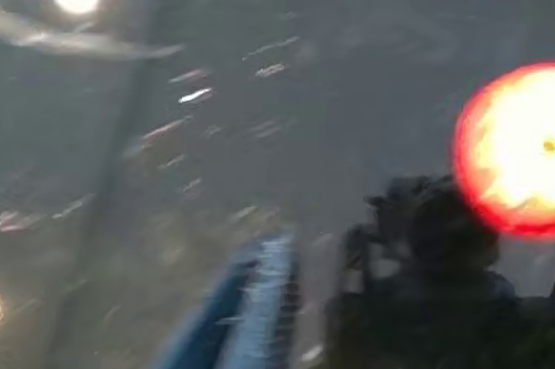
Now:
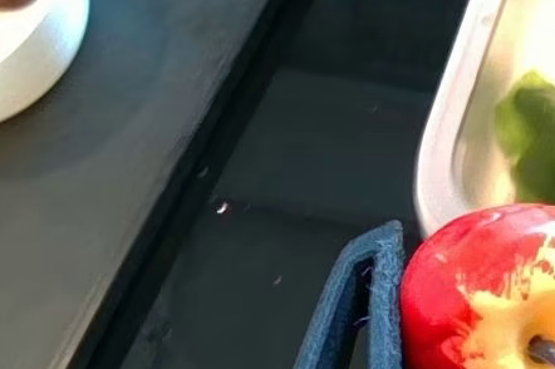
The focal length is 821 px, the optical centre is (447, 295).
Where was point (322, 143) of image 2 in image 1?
out of view
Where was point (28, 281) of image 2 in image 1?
out of view
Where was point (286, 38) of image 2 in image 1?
out of view
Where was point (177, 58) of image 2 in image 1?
out of view
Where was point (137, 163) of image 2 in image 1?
out of view
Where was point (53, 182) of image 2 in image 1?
out of view
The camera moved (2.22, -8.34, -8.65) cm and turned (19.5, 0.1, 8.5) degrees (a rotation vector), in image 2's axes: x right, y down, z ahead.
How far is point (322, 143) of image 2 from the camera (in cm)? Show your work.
Same point in image 1: out of view, so can't triangulate
Depth ≈ 32.4 cm
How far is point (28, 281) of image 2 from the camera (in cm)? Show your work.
Same point in image 1: out of view, so can't triangulate
Depth ≈ 30.0 cm
